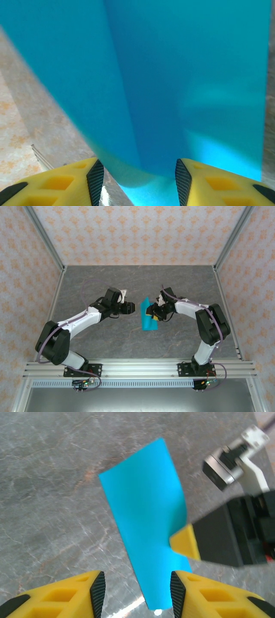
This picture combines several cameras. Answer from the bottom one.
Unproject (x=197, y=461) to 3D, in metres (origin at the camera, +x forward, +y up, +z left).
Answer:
(0.327, 0.104, -0.121)

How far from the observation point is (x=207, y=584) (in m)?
0.073

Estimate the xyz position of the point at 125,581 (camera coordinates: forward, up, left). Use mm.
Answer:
(213, -83, 12)

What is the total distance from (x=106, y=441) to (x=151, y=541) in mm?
150

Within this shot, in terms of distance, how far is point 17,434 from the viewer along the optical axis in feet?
0.592

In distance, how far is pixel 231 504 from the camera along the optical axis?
0.154 m

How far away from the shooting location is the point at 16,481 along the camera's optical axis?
0.173 metres

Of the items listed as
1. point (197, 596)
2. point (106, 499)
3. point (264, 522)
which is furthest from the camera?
point (106, 499)

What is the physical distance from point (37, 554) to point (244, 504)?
20.6 centimetres

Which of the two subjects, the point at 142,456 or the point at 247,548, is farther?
the point at 142,456

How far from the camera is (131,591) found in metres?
0.215

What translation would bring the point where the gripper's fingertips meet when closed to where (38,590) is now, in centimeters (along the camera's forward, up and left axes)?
(-2.5, 0.4, 4.1)

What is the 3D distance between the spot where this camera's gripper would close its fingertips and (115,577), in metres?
0.124

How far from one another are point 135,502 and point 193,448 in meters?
0.208

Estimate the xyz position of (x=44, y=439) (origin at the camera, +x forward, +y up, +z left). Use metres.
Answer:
(0.193, 0.088, 0.105)

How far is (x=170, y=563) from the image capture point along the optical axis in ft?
0.672

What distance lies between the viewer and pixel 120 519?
215 mm

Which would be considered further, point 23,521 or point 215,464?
point 215,464

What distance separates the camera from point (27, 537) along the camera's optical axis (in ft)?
0.554

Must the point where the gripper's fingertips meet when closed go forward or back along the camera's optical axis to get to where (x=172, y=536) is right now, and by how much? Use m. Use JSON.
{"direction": "forward", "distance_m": 0.102}

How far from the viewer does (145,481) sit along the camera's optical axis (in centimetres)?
19.0

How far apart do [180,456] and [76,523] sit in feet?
0.721

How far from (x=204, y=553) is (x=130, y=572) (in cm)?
10.1

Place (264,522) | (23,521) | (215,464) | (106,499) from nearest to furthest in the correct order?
(264,522), (23,521), (215,464), (106,499)

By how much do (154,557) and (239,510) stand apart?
0.343ft

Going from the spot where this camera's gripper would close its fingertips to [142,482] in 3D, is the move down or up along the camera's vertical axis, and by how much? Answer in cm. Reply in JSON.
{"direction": "up", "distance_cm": 7.2}
